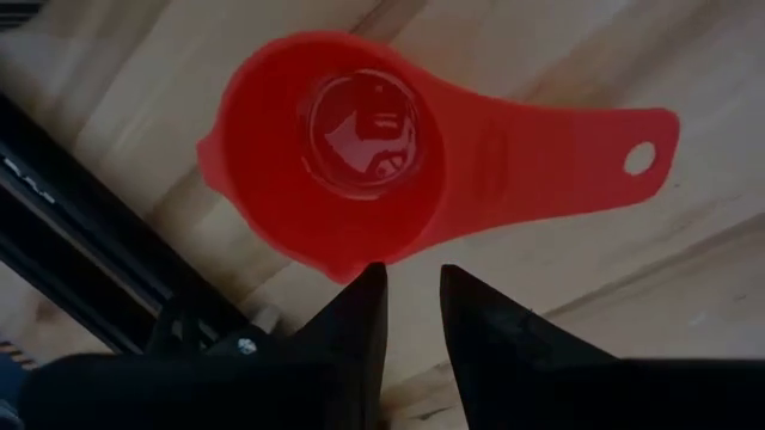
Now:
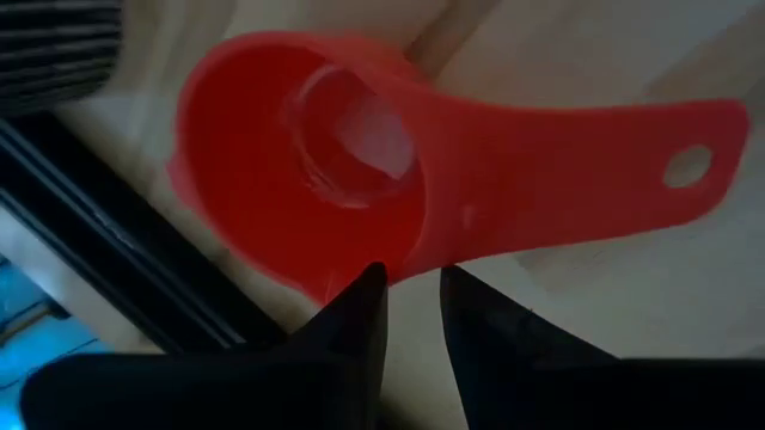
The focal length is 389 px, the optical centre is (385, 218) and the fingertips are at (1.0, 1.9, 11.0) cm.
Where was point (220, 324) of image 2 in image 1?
[159, 289]
